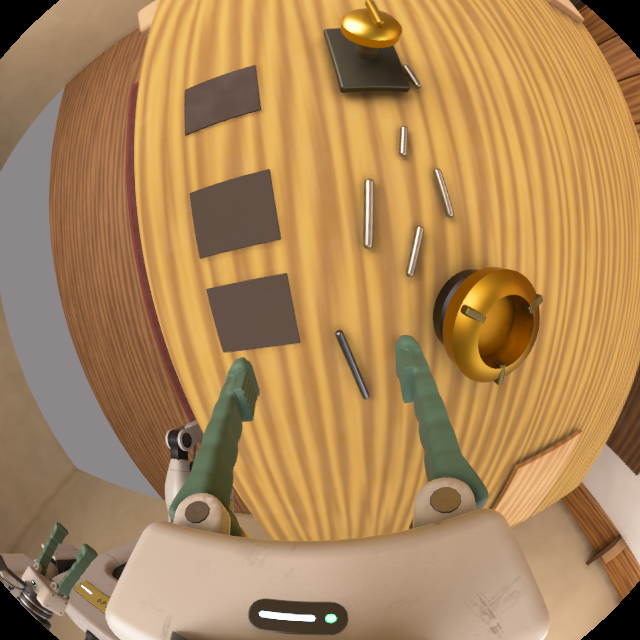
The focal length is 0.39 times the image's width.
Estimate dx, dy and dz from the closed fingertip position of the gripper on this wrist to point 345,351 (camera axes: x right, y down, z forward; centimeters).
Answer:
(2.9, 0.5, 13.3)

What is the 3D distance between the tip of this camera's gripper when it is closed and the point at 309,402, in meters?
0.19

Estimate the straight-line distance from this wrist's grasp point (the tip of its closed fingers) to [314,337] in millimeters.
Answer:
142

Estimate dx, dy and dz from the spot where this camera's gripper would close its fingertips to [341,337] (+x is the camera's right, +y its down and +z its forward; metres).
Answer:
(0.023, -0.013, 0.128)

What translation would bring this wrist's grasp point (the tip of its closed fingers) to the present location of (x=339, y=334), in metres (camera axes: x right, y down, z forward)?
(0.021, -0.017, 0.127)

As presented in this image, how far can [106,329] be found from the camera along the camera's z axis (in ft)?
4.14

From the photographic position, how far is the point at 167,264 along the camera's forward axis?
0.29 metres

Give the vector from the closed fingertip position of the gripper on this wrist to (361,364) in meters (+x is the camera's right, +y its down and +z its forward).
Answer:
(0.052, 0.025, 0.150)

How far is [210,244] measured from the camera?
0.28 metres

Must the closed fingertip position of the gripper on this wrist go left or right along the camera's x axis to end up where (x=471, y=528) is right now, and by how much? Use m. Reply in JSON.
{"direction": "right", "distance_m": 0.030}

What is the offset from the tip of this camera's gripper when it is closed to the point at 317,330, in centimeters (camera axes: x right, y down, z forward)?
(-0.6, -2.1, 13.8)

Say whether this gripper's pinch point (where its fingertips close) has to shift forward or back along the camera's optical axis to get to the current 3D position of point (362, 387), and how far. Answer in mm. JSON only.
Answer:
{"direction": "forward", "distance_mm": 148}

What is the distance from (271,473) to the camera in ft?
1.29

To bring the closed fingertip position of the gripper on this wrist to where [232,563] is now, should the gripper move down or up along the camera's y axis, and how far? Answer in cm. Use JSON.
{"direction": "down", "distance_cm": 2.0}

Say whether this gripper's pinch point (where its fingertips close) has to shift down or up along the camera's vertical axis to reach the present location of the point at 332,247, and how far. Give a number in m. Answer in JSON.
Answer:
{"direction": "up", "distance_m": 0.119}

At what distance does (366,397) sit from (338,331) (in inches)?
4.09

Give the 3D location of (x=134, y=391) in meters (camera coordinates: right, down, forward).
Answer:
(-1.337, 0.515, 1.394)

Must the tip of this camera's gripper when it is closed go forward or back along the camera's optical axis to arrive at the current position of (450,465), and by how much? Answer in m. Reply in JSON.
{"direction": "back", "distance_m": 0.109}
